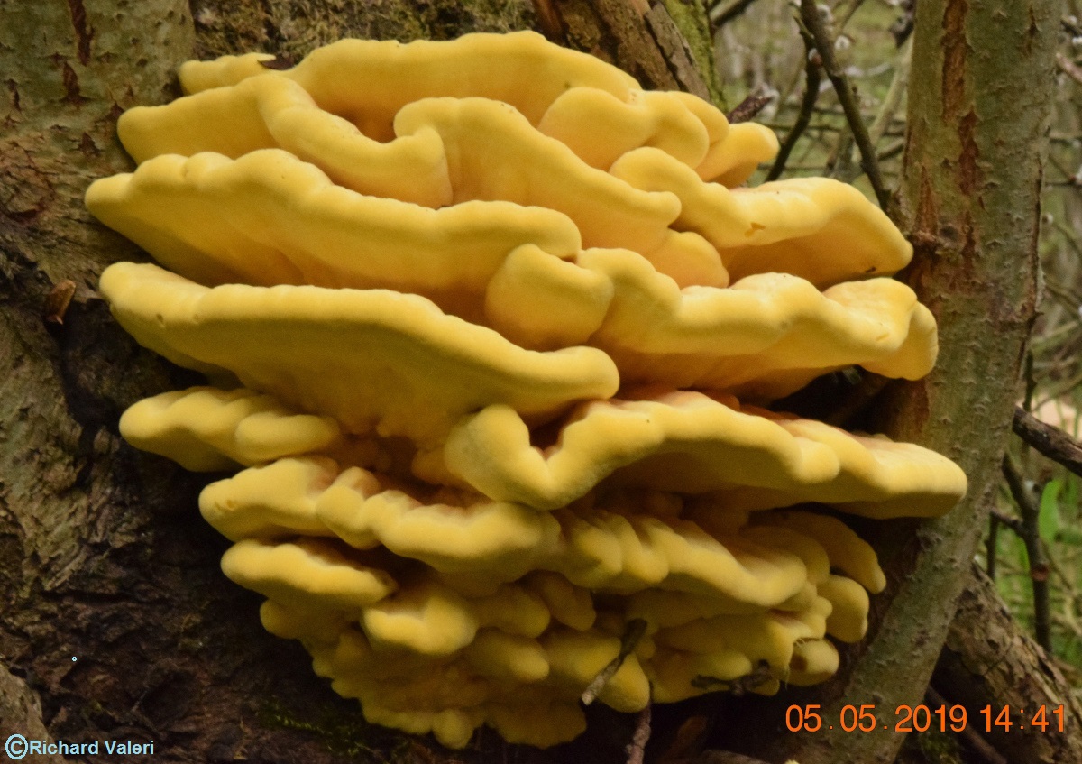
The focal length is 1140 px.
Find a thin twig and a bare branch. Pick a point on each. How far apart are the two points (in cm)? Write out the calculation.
Thin twig: pixel (1031, 551), depth ~ 76.4 cm
Bare branch: pixel (804, 110), depth ~ 79.8 cm
Offset in the image plane ~ 33.4 cm
Depth offset = 79.8 - 76.4 = 3.4 cm
Straight-line distance = sqrt(offset in the image plane**2 + depth offset**2) = sqrt(33.4**2 + 3.4**2) = 33.6 cm
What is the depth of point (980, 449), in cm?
61.1
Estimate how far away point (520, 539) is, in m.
0.48
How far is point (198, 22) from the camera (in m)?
0.61
